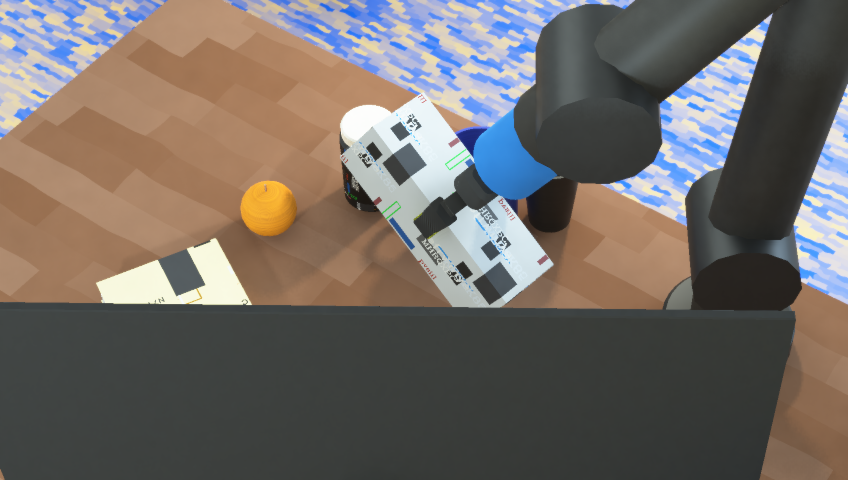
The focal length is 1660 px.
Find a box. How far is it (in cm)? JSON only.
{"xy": [426, 172], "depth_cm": 156.4}
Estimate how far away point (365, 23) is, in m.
3.42
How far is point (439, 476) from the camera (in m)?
1.29
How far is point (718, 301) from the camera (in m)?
1.60
